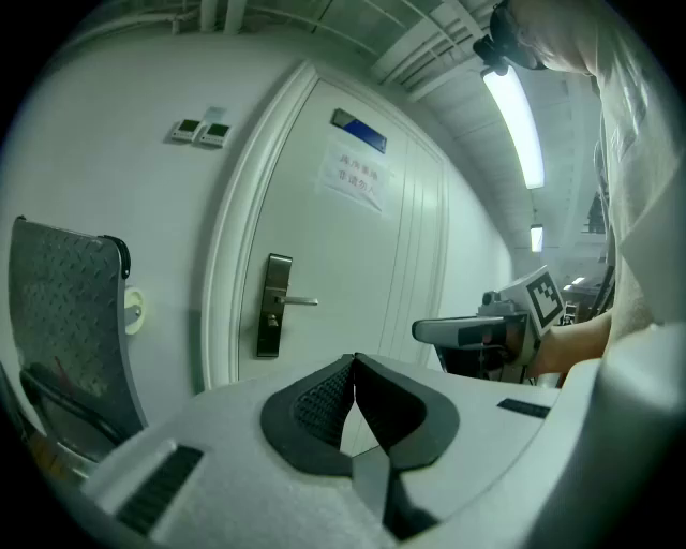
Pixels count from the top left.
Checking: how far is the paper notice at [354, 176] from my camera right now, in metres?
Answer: 0.599
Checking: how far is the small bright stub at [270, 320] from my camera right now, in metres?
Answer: 0.471
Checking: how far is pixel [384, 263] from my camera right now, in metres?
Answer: 0.697
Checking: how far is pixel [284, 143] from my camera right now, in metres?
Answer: 0.461
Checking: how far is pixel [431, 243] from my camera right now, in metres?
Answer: 0.863
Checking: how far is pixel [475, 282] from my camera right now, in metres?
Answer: 1.235
